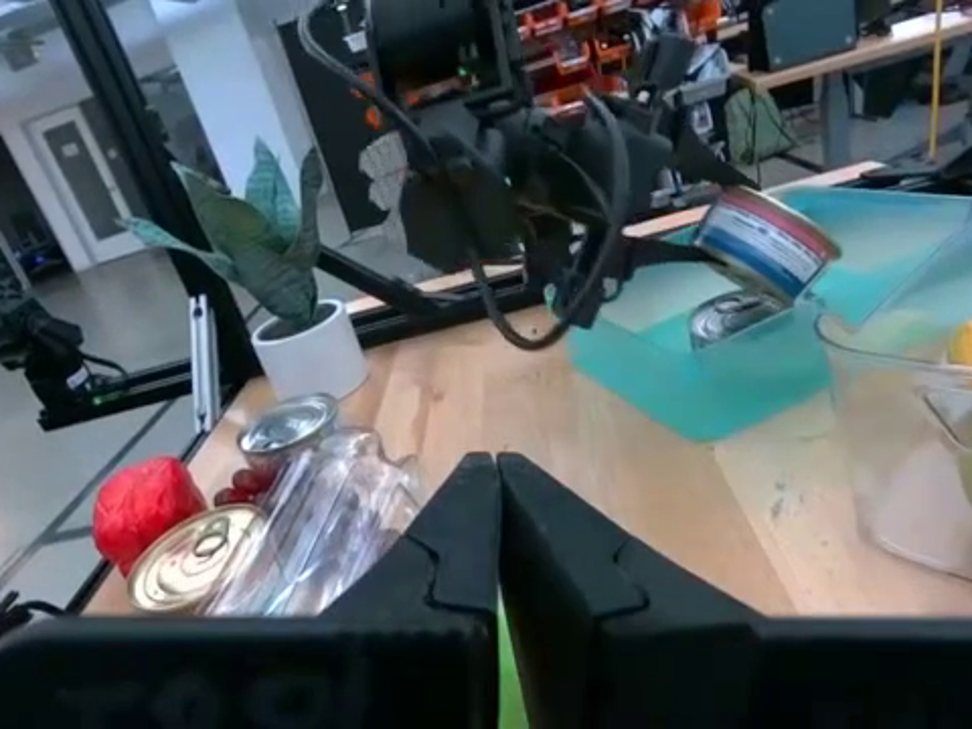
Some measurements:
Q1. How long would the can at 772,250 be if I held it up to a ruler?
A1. 7.5 centimeters

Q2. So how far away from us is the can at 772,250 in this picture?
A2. 39.5 centimeters

